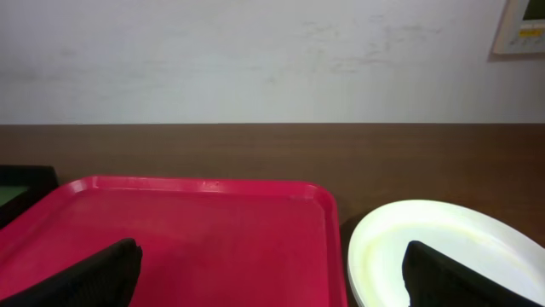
> Could you tell me how far apart the spot at pixel [248, 198] and the spot at pixel [236, 273] really are, in millimeters? Return JSON.
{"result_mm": 125}
> Is the small pale control panel more than 300mm from where the picture was taken? Return JSON.
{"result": true}
> Locate a plain white wall with one point. Return JSON.
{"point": [255, 59]}
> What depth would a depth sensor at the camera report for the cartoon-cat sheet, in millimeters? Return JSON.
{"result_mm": null}
> depth of the spot at pixel [373, 16]
(Unit: millimeters) Return JSON.
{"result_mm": 500}
